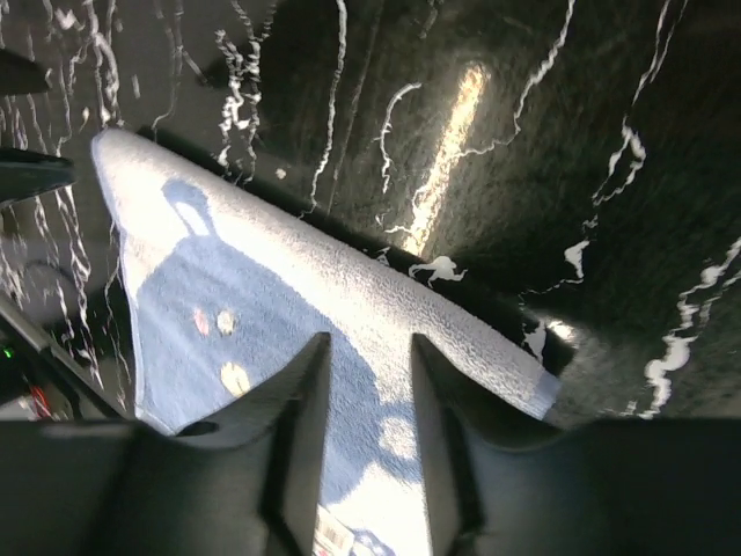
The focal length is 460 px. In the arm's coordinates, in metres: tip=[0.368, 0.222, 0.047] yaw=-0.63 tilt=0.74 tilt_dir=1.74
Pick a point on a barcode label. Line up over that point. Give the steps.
Barcode label: pixel (332, 539)
Where the gripper would land: (410, 311)
Gap right in the picture ≈ -0.051 m
Gap up in the picture ≈ -0.162 m
Picture right, in the arm's axes = (cos(yaw), sin(yaw)) = (cos(-0.63), sin(-0.63)) = (0.808, -0.589)
Picture up, in the arm's axes = (-sin(yaw), cos(yaw)) = (0.589, 0.808)
Move = gap right × picture right + gap up × picture up = -0.051 × (0.808, -0.589) + (-0.162) × (0.589, 0.808) = (-0.137, -0.101) m
Target = tip + move = (0.368, 0.222) + (-0.137, -0.101) = (0.231, 0.121) m
Length of the move = √((-0.137)² + (-0.101)²) = 0.170 m
Lined up before moving (within 0.02 m)? 0.170 ≥ 0.02, so no
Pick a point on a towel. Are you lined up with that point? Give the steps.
Towel: pixel (233, 280)
Where the gripper would land: (410, 311)
Gap right in the picture ≈ -0.101 m
Gap up in the picture ≈ -0.009 m (measured in the arm's xy plane; from this camera angle, the point appears above the landing spot)
Picture right, in the arm's axes = (cos(yaw), sin(yaw)) = (cos(-0.63), sin(-0.63)) = (0.808, -0.589)
Picture up, in the arm's axes = (-sin(yaw), cos(yaw)) = (0.589, 0.808)
Move = gap right × picture right + gap up × picture up = -0.101 × (0.808, -0.589) + (-0.009) × (0.589, 0.808) = (-0.087, 0.052) m
Target = tip + move = (0.368, 0.222) + (-0.087, 0.052) = (0.281, 0.274) m
Length of the move = √((-0.087)² + 0.052²) = 0.101 m
Lined up (within 0.02 m)? 0.101 ≥ 0.02, so no
